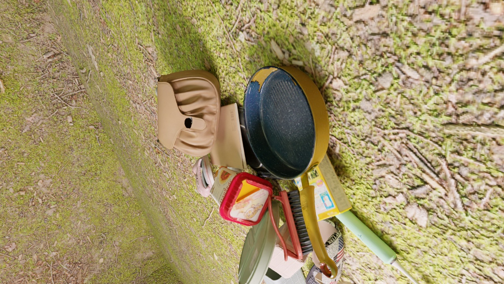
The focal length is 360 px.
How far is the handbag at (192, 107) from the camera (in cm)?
83.9
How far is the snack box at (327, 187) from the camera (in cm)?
65.1
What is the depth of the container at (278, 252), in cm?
83.8
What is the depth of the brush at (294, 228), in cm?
76.3
